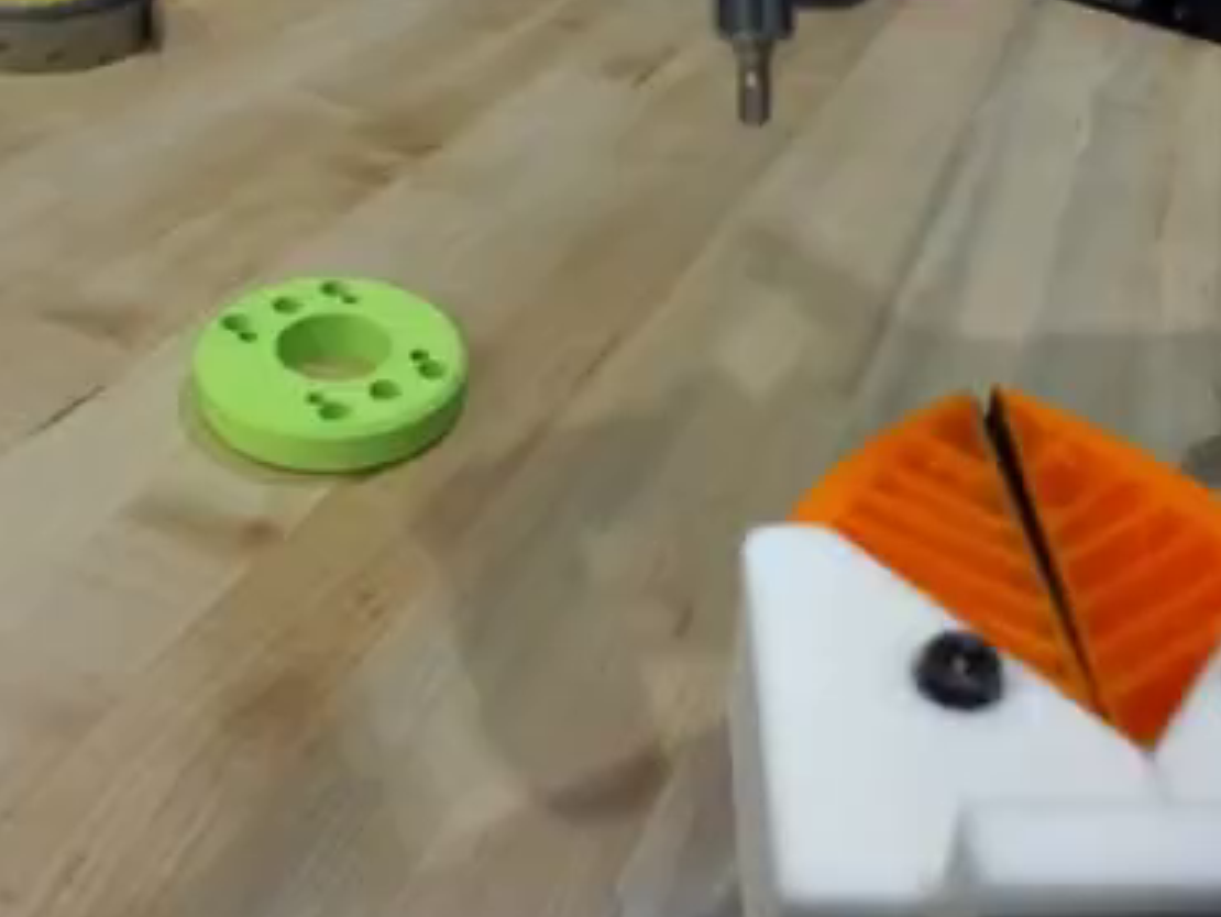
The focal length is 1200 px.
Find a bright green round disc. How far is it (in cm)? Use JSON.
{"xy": [328, 357], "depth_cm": 42.3}
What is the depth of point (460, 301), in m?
0.474
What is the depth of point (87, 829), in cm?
28.3
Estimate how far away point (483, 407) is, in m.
0.426
